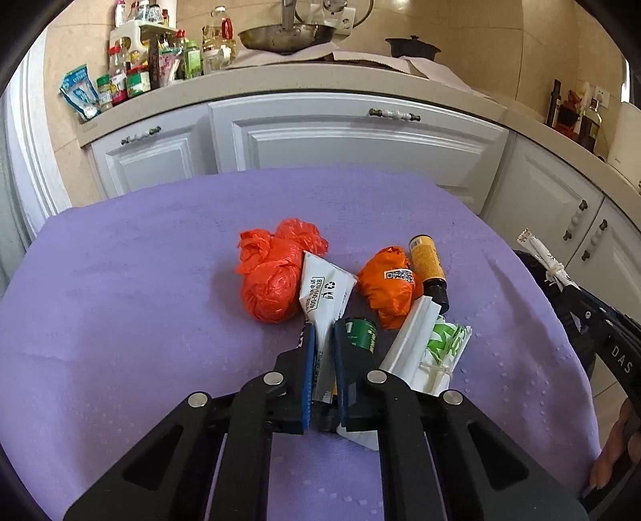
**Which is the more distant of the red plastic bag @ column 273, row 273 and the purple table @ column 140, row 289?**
The purple table

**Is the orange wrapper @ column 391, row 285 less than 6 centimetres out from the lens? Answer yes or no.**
No

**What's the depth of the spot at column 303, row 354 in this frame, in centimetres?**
Approx. 9.5 centimetres

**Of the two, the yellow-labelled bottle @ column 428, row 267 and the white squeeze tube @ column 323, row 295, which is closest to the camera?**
The white squeeze tube

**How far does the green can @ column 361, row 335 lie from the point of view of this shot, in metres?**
Approx. 0.131 metres

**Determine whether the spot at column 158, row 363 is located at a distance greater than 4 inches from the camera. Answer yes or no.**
Yes

